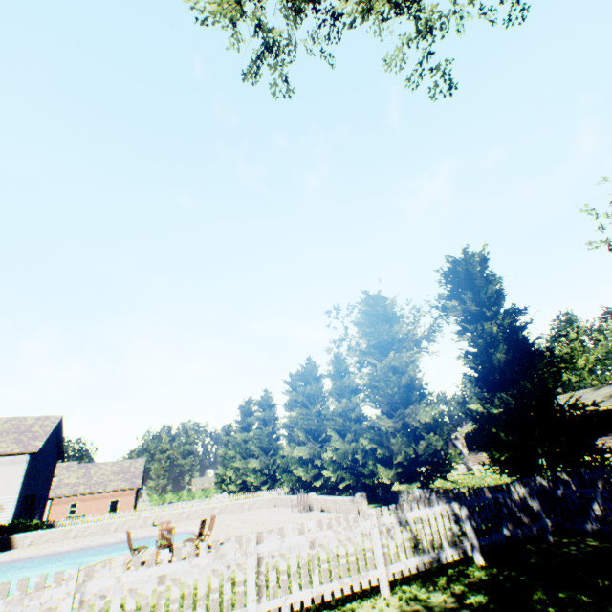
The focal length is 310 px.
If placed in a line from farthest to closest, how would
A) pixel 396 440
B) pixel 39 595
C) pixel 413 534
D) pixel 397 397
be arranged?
pixel 397 397, pixel 396 440, pixel 413 534, pixel 39 595

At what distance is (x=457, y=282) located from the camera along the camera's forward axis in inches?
637

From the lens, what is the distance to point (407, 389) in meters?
18.3

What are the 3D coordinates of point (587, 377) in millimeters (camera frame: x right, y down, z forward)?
(46620, 11793, 50656)

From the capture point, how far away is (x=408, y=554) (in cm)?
657

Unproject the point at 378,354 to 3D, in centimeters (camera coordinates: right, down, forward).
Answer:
(476, 318, 2017)

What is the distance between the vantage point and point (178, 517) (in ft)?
80.6

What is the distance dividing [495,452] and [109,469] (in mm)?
57577

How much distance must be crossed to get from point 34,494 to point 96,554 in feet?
67.1

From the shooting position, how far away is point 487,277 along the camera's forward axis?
15305 millimetres

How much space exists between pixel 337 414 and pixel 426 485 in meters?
7.33

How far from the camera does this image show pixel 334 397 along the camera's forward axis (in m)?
24.2

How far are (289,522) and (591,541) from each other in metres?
13.5

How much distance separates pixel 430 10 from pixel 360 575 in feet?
61.5

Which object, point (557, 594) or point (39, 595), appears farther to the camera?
point (557, 594)

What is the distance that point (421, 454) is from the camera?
1650cm

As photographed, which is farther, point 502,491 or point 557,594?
point 502,491

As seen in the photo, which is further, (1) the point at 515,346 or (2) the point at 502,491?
(1) the point at 515,346

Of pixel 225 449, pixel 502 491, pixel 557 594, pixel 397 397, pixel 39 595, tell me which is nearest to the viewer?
pixel 39 595

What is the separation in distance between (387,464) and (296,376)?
1282 cm

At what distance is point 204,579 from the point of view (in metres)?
5.10

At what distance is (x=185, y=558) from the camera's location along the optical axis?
1118 centimetres

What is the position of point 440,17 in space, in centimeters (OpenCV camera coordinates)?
(570, -1223, 1298)
